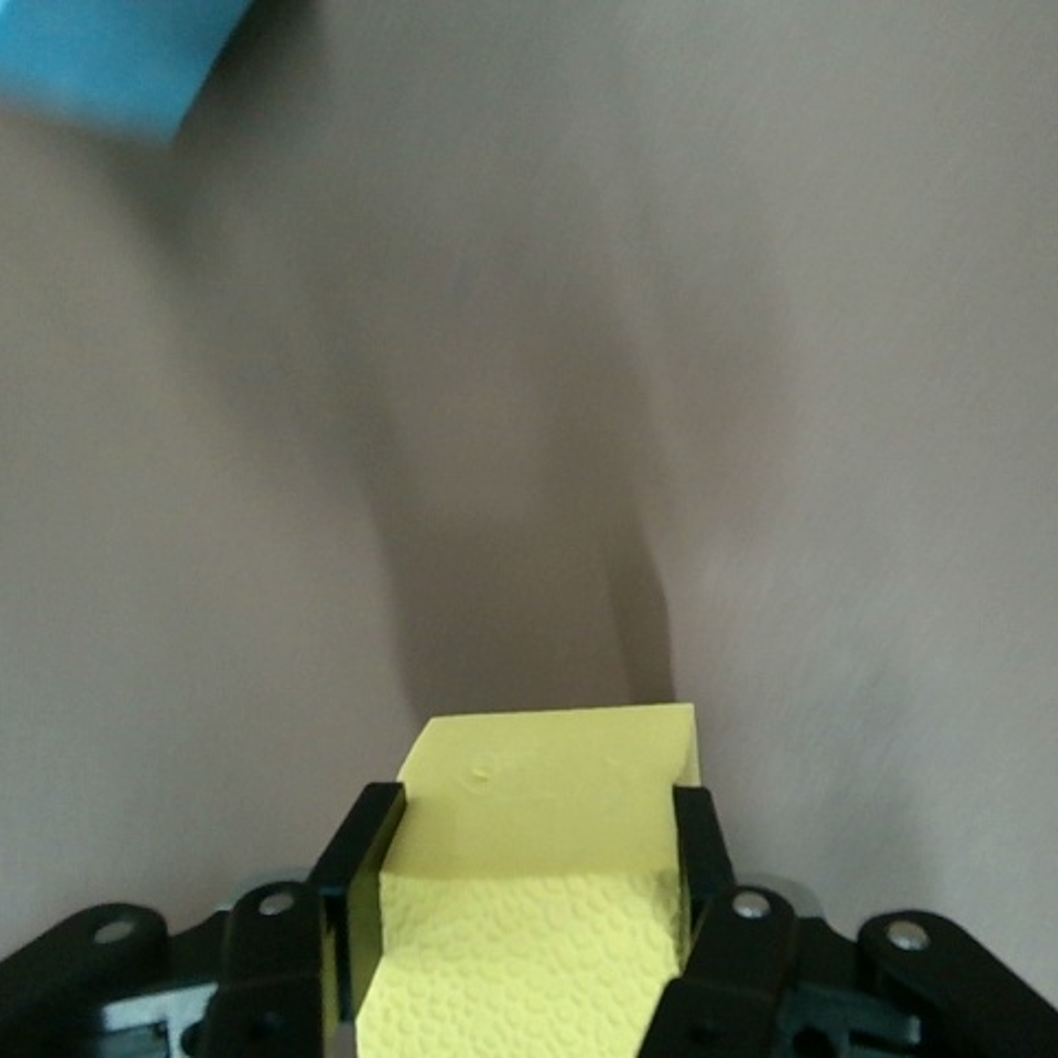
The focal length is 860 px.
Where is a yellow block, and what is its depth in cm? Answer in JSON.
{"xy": [530, 876], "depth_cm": 12.9}
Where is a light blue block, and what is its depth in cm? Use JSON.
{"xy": [109, 65], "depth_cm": 16.5}
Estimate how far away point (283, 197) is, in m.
0.197
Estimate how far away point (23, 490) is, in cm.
22.7
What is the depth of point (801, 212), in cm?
18.4
